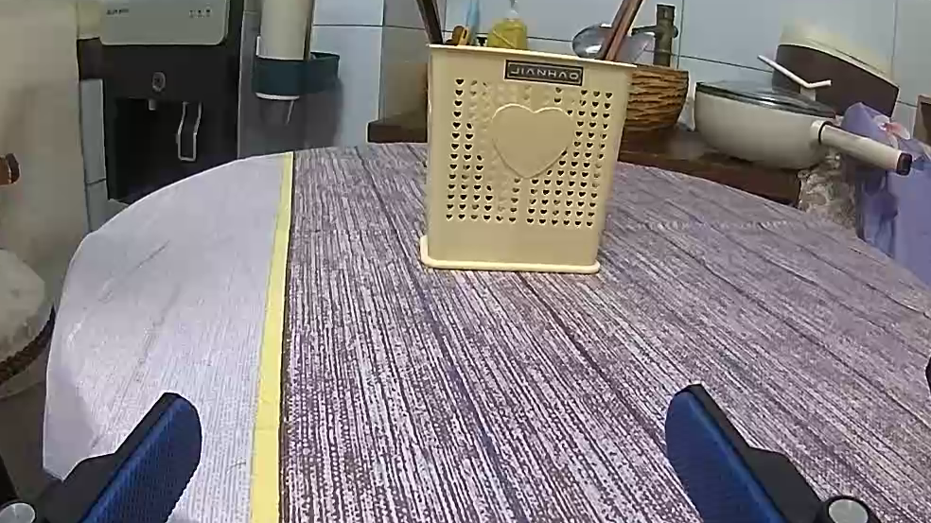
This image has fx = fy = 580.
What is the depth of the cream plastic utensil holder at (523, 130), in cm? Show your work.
Actual size ≈ 13.2 cm
Edges: (427, 155), (615, 165)
Size in the image = √((615 - 427)² + (165 - 155)²) = 188 px
Distance from the camera = focal length × actual size / size in the image = 580 × 13.2 / 188 = 40.7 cm
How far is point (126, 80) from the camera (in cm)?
94.0
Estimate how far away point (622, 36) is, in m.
0.40
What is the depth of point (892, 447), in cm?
21.1
